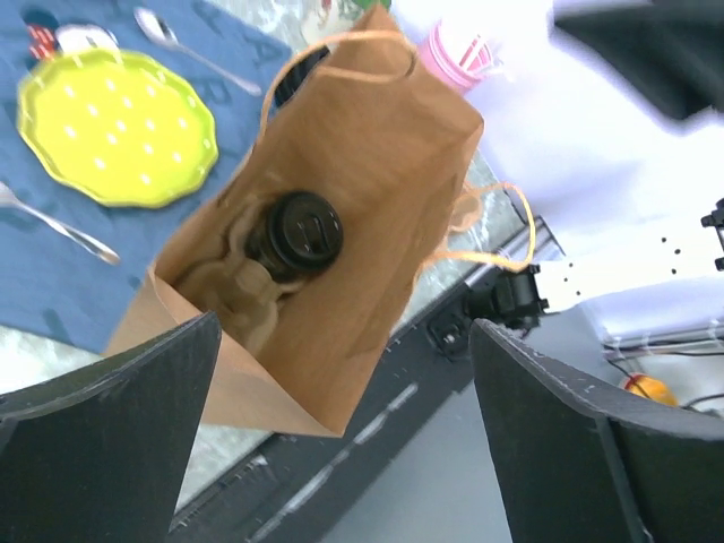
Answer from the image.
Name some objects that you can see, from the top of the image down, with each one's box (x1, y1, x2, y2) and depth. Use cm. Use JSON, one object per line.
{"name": "blue cloth placemat", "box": [0, 0, 290, 353], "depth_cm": 42.5}
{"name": "silver spoon", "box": [135, 8, 261, 96], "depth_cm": 55.1}
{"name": "pink cup", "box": [419, 23, 492, 94], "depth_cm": 63.7}
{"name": "yellow polka dot plate", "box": [17, 49, 218, 208], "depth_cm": 49.7}
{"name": "silver spoon", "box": [0, 181, 120, 265], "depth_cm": 45.6}
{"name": "black lidded jar", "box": [244, 191, 343, 283], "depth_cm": 45.2}

